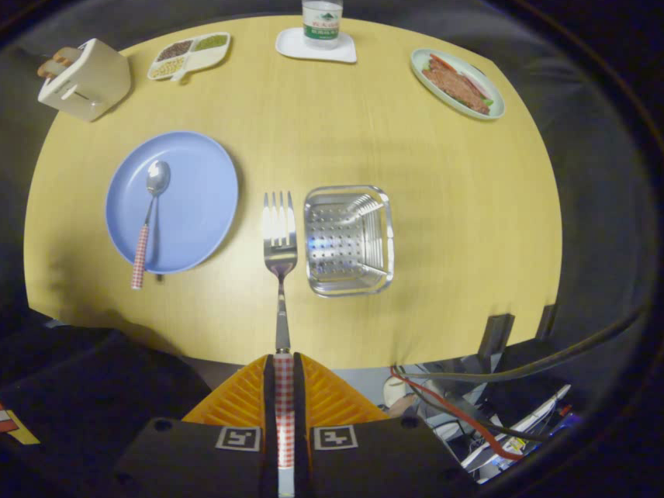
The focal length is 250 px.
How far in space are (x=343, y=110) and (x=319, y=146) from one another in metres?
0.082

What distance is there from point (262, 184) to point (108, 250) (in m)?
0.259

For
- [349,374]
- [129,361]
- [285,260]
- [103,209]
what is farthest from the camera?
[349,374]

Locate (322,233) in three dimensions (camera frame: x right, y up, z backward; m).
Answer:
(-0.011, 0.020, -0.291)

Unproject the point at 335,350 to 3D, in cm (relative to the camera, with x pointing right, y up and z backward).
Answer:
(0.9, -14.9, -30.5)

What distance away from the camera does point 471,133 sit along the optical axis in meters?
0.337

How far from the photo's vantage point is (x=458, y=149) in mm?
332

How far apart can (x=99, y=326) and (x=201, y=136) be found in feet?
1.225

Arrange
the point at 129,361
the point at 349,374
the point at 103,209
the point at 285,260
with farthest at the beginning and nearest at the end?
1. the point at 349,374
2. the point at 103,209
3. the point at 129,361
4. the point at 285,260

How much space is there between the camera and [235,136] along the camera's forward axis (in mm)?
296

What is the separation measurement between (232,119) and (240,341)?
1.154 feet

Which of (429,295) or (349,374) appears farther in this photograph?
(349,374)

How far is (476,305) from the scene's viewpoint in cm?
32.9

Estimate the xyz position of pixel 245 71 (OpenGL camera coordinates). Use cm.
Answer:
(-12.0, 33.7, -29.8)

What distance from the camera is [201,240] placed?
277 millimetres

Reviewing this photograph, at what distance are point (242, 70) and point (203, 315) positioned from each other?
440 millimetres

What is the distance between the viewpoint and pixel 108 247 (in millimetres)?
267

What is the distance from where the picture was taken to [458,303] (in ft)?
1.067

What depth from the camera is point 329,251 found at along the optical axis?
0.292 meters

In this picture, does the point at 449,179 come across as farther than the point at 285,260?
Yes

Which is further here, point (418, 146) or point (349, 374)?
point (349, 374)

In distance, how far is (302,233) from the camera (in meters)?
0.301

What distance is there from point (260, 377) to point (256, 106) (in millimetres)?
371
